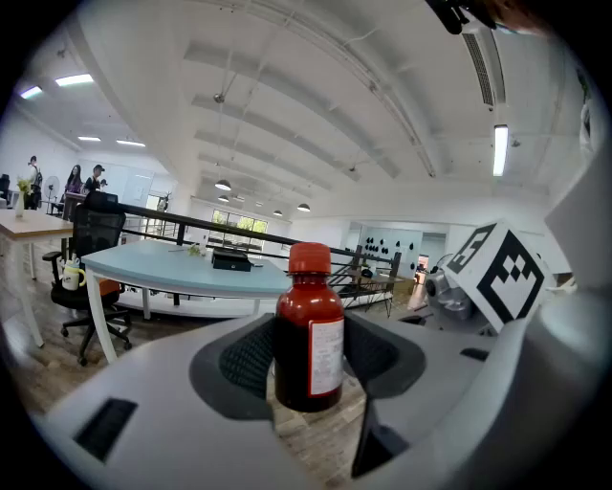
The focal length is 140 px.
depth at point (303, 184) (metres): 5.96
nearer the camera, point (296, 143) or point (319, 165): point (296, 143)
measured distance point (319, 165) to point (303, 184) (metres): 1.49
point (322, 138) camera depth (metres): 3.30
